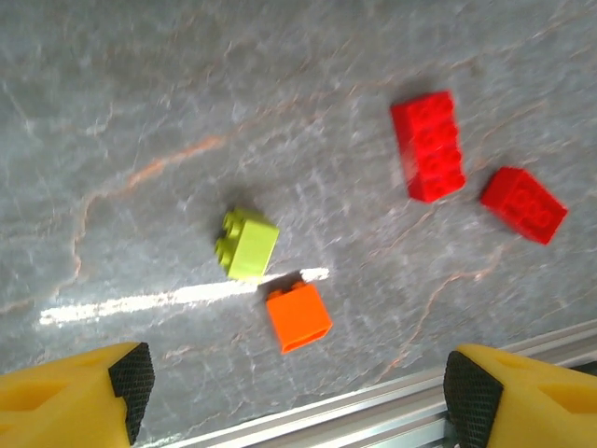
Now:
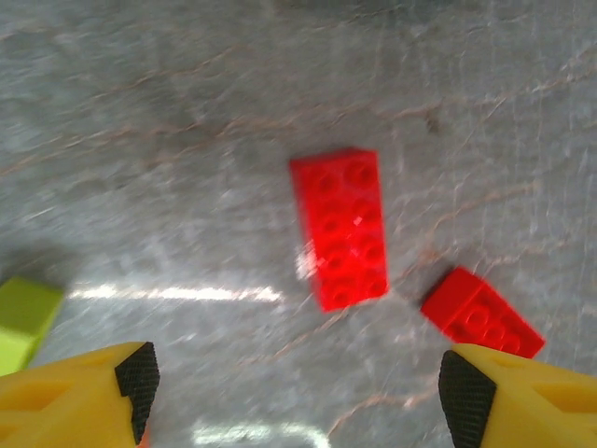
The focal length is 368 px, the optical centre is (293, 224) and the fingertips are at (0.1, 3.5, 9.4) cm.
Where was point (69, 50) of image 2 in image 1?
[262, 52]
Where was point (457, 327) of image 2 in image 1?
[508, 206]
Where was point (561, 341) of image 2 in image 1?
[575, 218]
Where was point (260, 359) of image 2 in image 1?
[382, 251]
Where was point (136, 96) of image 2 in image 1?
[300, 77]
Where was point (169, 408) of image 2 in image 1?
[328, 293]
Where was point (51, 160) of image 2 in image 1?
[255, 125]
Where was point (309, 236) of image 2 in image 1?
[411, 154]
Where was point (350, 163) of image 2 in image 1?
[436, 99]
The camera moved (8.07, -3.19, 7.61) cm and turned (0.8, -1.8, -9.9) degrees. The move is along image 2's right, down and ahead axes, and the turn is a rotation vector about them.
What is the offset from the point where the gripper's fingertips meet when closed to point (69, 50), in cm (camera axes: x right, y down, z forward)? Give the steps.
In image 1: (262, 52)
Lens distortion: small
Corrected for the turn = (262, 52) rotated by (-0.8, 1.8, 9.9) degrees = (303, 57)
Parallax in x = 303 - 69 = 234 px
Pixels from centre = 303 - 293 = 10 px
Depth = (focal length * move right - pixels from centre * move ahead) / parallax = (368 * 8.07 - 10 * 7.61) / 234 = (2969.76 - 76.1) / 234 = 2893.66 / 234 = 12.4 cm
Right of the camera ≈ -7.7 cm
Down from the camera ≈ -5.9 cm
From the fingertips = (right, down, depth) - fingertips = (-7.7, -5.9, 12.4) - (0.1, 3.5, 9.4) = (-7.8, -9.4, 3.0) cm
Between the fingers? no
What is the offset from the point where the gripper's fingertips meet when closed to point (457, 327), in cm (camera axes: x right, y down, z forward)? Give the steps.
In image 1: (508, 206)
Lens distortion: small
Corrected for the turn = (508, 206) rotated by (-0.8, 1.8, 9.9) degrees = (523, 250)
Parallax in y = 250 - 327 = -77 px
Pixels from centre = 250 - 224 = 26 px
Depth = (focal length * move down - pixels from centre * move ahead) / parallax = (368 * (-3.19) - 26 * 7.61) / (-77) = (-1173.92 - 197.86) / (-77) = -1371.78 / (-77) = 17.8 cm
Right of the camera = (x - centre x) * depth / focal length = (457 - 293) * 17.8 / 368 = 7.9 cm
Down from the camera = (y - centre y) * depth / focal length = (327 - 224) * 17.8 / 368 = 5.0 cm
From the fingertips = (right, down, depth) - fingertips = (7.9, 5.0, 17.8) - (0.1, 3.5, 9.4) = (7.8, 1.5, 8.4) cm
Between the fingers? no
